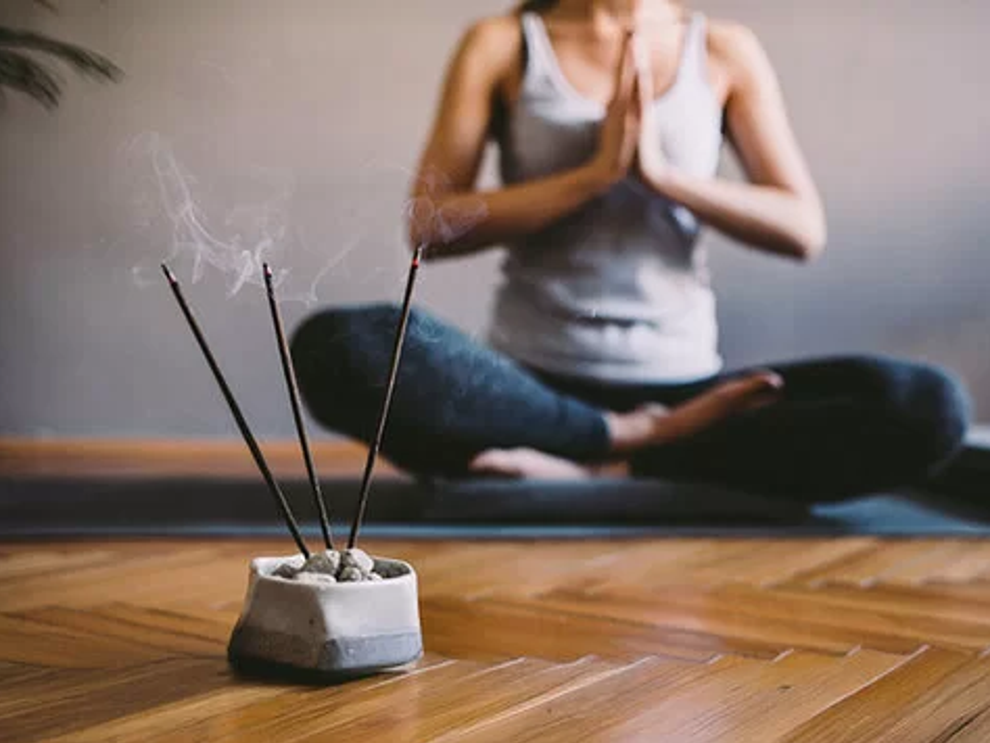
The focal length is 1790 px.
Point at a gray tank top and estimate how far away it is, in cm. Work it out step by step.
Pixel: (615, 238)
Opposite edges: (539, 17), (615, 380)
Span in the image = √((615 - 539)² + (380 - 17)²) = 371 px
Actual span ≈ 39.1 cm
Distance from the camera = focal length × actual span / span in the image = 1790 × 39.1 / 371 = 188.6 cm
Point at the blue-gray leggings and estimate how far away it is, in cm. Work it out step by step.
Pixel: (569, 424)
Opposite edges: (299, 374), (957, 443)
Span in the image = √((957 - 299)² + (443 - 374)²) = 662 px
Actual span ≈ 65.3 cm
Distance from the camera = focal length × actual span / span in the image = 1790 × 65.3 / 662 = 176.6 cm
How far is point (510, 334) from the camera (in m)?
1.888
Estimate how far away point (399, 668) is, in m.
1.138
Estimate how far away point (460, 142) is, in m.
1.897
